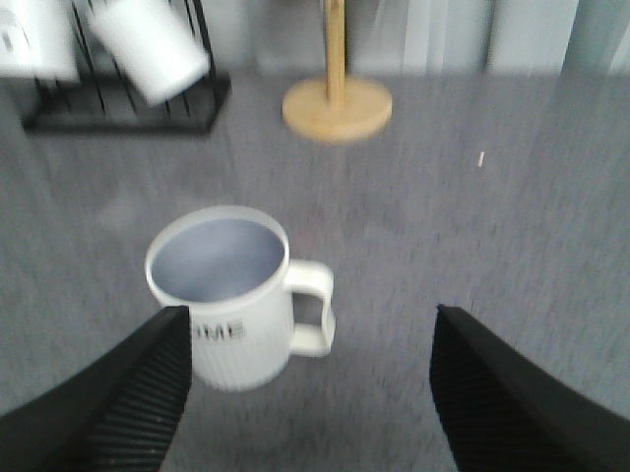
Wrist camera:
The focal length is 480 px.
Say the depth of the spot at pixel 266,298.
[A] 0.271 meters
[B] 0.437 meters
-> [A]
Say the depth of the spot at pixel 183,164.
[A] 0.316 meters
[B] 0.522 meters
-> [B]
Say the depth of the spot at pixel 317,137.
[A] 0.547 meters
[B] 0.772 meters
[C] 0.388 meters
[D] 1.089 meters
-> [A]
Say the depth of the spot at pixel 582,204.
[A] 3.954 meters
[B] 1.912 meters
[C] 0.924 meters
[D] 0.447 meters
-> [D]
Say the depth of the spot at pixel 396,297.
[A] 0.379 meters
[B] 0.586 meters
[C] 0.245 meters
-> [A]
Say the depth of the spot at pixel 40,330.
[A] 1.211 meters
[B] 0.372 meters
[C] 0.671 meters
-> [B]
